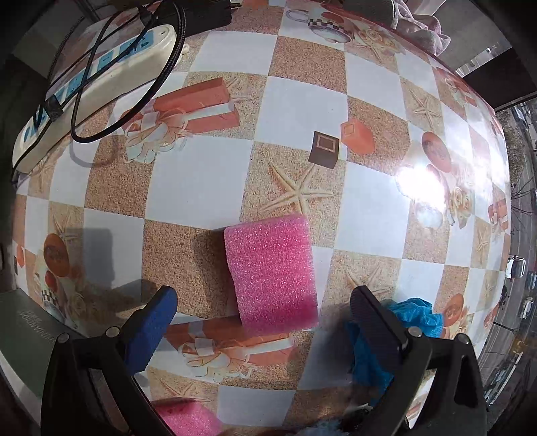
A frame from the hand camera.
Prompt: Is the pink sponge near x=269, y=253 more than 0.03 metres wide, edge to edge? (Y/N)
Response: Y

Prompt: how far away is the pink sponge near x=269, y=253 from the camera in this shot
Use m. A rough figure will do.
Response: 0.11 metres

